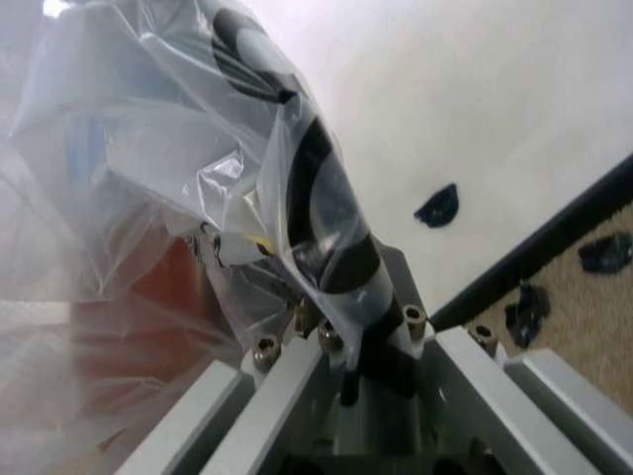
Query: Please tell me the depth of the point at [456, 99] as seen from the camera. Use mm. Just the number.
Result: 402
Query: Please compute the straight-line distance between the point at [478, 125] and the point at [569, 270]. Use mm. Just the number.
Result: 218
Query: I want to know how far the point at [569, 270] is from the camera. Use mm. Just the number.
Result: 460
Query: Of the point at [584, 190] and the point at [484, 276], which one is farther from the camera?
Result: point at [484, 276]
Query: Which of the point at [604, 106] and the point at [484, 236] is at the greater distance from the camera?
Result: point at [484, 236]
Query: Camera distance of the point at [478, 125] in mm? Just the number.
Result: 413
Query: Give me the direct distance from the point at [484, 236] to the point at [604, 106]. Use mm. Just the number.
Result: 180
